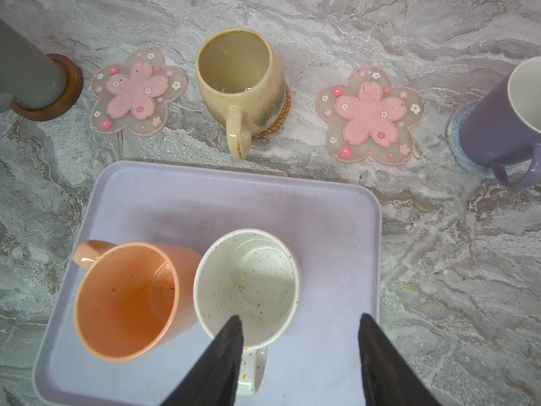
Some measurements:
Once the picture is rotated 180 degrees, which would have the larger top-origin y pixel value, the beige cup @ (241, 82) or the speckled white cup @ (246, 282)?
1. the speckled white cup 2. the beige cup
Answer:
2.
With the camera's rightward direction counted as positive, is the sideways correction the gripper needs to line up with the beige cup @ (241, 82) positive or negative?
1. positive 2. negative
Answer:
2.
